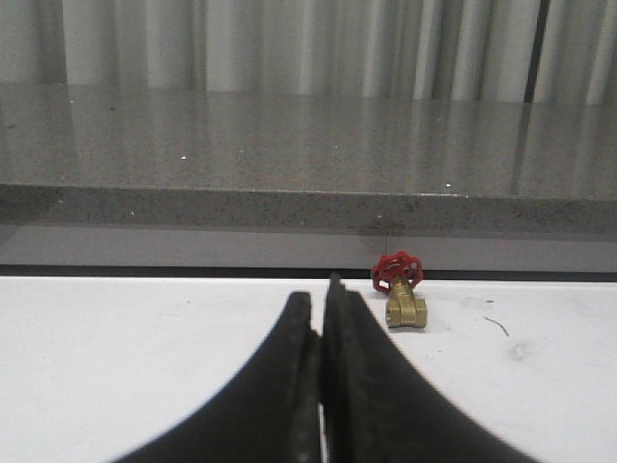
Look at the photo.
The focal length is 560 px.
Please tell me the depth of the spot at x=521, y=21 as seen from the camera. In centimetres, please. ~109.7 cm
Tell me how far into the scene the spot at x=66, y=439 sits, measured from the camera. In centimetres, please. ~37.3 cm
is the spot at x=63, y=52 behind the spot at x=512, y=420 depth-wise yes
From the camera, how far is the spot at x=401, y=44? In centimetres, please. ~113.3 cm
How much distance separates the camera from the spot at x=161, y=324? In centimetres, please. ~50.1 cm
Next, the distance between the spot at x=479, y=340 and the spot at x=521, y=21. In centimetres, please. ~84.4 cm
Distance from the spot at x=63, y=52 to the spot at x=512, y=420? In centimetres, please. ~108.5 cm
